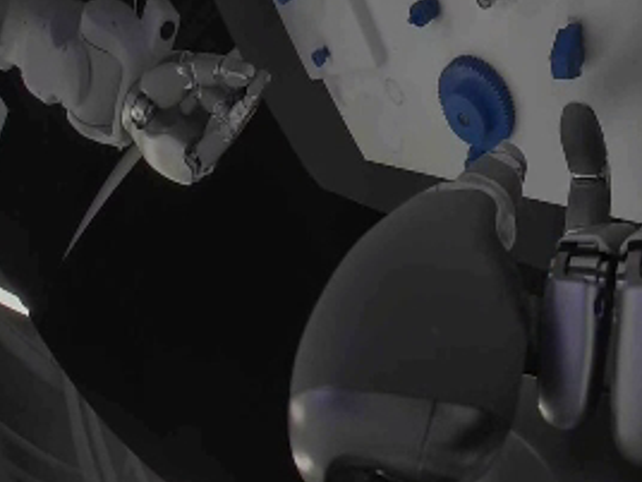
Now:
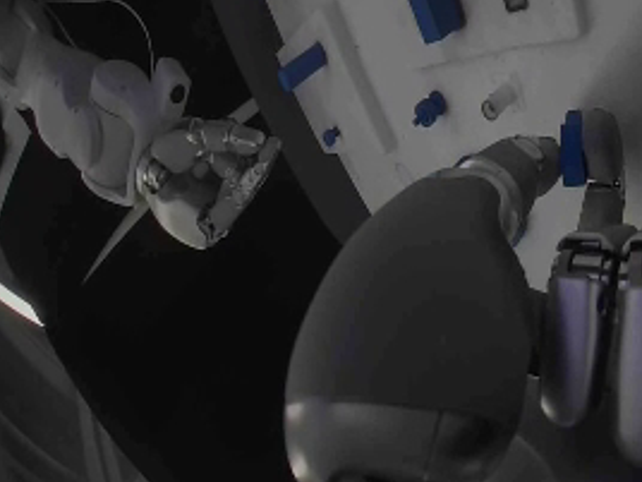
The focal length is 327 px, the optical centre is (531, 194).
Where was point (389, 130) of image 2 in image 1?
[380, 44]
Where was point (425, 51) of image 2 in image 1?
out of view
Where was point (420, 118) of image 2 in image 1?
[414, 18]
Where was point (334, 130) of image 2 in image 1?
[323, 50]
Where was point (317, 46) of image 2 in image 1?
out of view
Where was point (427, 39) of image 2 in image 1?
out of view
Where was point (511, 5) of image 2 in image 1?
out of view
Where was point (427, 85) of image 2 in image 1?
out of view
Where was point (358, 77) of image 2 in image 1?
out of view
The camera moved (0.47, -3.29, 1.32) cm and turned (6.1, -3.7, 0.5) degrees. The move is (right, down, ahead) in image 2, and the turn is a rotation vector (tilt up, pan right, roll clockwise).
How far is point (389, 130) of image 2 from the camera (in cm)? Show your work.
Same point in image 1: (380, 44)
Lens distortion: too large to triangulate
Estimated depth: about 25.0 cm
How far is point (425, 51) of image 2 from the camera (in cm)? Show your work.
Same point in image 1: out of view, so can't triangulate
Estimated depth: about 17.0 cm
